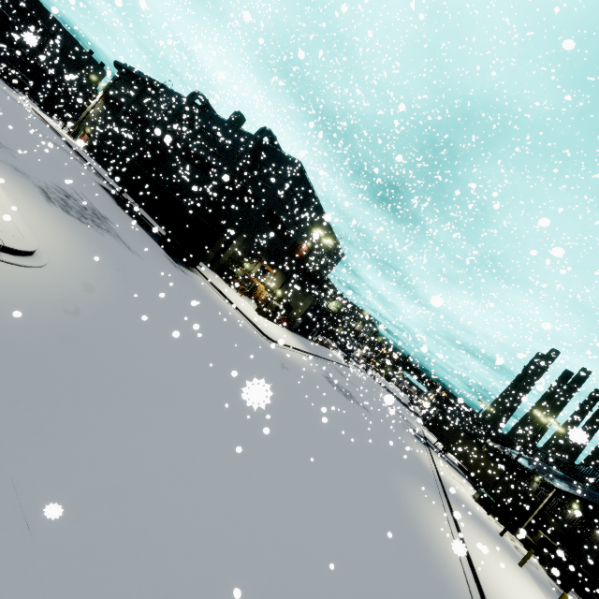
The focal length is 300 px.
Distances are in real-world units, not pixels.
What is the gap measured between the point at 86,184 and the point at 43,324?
23.6m

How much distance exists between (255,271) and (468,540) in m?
31.2

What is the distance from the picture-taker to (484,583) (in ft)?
36.6

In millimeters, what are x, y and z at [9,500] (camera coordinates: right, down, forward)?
(-3447, 2389, 3564)

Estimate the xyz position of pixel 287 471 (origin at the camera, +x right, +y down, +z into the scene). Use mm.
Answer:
(-338, 4955, 8641)

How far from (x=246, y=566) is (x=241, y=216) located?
31.1m

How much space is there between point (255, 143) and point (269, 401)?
3584cm

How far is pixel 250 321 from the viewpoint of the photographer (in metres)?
23.4

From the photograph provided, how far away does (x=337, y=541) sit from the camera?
24.5ft

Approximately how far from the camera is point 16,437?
13.8 feet

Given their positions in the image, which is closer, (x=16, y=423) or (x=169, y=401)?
(x=16, y=423)

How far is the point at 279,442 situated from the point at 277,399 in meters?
3.43

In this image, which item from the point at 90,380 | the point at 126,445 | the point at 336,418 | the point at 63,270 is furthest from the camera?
the point at 336,418

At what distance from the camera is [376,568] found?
7.68m

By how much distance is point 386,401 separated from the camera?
452cm

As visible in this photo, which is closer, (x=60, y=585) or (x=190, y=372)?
(x=60, y=585)

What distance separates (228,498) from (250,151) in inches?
1326

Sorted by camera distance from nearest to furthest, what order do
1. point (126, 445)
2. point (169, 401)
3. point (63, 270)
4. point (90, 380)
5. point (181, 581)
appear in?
point (181, 581) < point (126, 445) < point (90, 380) < point (169, 401) < point (63, 270)

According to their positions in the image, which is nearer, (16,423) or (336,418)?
(16,423)

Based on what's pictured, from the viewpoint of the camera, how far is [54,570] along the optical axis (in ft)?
10.9

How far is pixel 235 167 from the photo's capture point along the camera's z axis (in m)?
32.6

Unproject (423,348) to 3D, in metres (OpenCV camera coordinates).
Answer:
(3.55, 1.41, 8.58)

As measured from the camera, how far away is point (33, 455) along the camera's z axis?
4164mm
